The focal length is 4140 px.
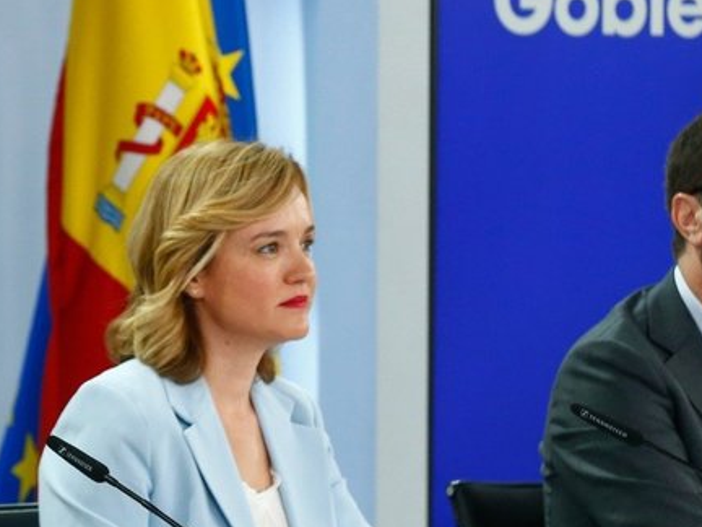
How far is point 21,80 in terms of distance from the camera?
9.09m

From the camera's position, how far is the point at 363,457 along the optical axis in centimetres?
968

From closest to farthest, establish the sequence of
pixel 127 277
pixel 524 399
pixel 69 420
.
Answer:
pixel 69 420 → pixel 127 277 → pixel 524 399

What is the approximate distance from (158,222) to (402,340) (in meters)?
3.00

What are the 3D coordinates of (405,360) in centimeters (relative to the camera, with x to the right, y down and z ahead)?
(13, 23, 980)

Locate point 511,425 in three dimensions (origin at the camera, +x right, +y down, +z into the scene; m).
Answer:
(0.38, 0.39, 9.91)

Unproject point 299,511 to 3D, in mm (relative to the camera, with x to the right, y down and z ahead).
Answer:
(-82, 399, 6658)

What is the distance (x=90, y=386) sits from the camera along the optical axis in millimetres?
6481

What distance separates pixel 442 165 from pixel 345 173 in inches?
12.4

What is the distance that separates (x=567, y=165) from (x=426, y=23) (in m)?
0.53

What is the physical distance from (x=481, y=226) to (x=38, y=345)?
1.51 m

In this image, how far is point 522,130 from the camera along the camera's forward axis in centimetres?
999

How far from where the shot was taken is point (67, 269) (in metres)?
8.40

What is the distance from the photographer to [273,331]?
21.9ft

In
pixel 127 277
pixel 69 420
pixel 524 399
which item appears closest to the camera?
pixel 69 420

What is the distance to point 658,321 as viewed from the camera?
23.9 feet

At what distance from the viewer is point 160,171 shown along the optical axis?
6.91m

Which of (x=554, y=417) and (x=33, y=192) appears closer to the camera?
(x=554, y=417)

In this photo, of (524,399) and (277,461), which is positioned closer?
(277,461)

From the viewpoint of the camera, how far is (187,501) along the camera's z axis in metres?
6.41

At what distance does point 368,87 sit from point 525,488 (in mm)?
2666

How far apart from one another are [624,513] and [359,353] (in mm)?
2966

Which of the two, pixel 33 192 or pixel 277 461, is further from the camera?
pixel 33 192
